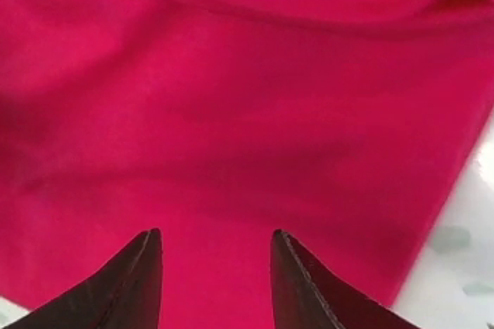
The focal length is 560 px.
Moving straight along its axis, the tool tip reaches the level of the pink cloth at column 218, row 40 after 0.058 m.
